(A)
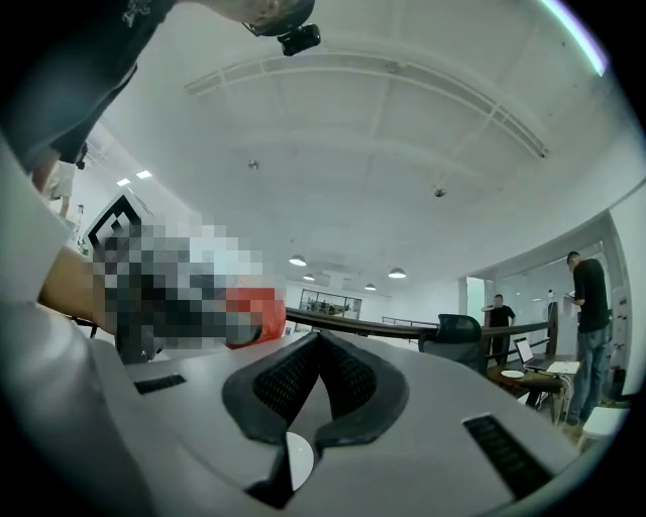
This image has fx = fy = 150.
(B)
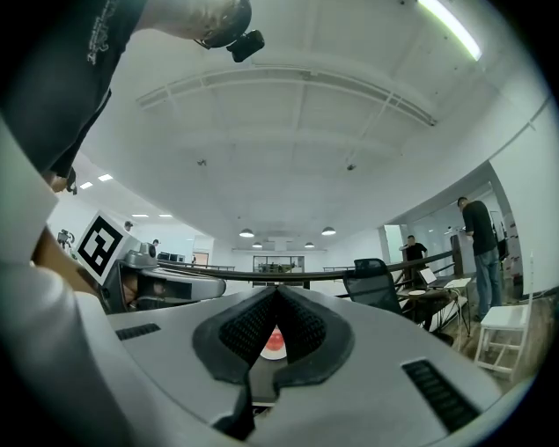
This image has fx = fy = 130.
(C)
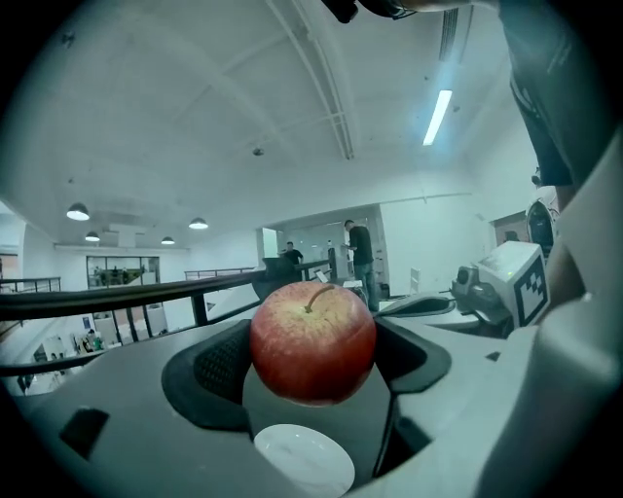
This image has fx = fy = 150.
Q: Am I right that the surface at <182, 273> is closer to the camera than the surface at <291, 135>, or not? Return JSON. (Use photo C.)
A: {"result": false}
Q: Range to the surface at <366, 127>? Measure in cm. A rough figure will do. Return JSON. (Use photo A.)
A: {"result_cm": 186}
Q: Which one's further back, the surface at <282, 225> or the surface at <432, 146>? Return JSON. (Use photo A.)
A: {"result": "surface at <282, 225>"}
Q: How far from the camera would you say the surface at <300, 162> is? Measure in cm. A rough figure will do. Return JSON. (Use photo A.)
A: {"result_cm": 265}
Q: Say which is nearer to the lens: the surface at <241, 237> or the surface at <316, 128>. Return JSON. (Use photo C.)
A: {"result": "surface at <316, 128>"}
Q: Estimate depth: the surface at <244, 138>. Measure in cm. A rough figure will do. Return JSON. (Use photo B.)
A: {"result_cm": 246}
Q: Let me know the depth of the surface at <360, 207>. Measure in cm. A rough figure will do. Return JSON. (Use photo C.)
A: {"result_cm": 323}
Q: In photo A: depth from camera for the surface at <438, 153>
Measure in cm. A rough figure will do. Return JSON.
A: {"result_cm": 186}
